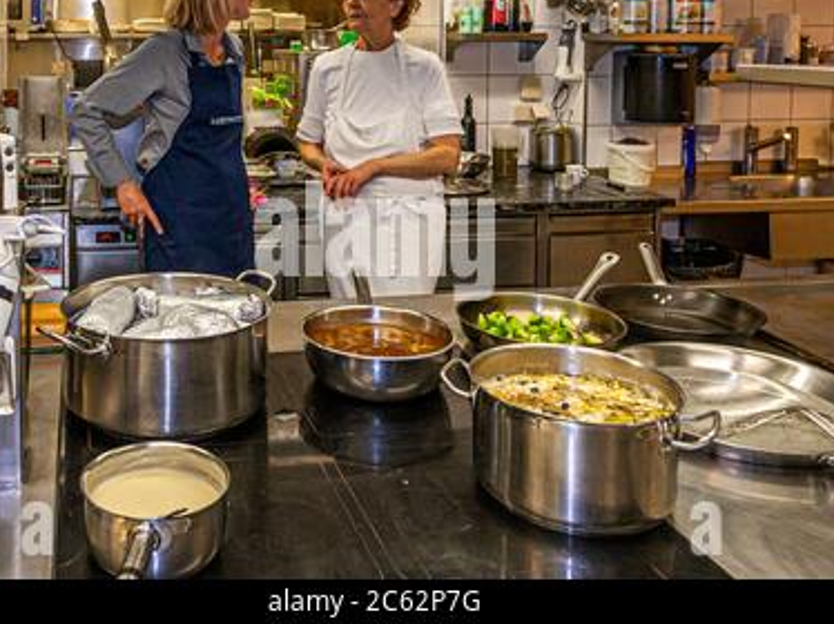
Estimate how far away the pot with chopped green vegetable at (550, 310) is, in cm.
187.0
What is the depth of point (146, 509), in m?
1.13
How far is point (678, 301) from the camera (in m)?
2.06
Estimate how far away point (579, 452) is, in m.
1.19
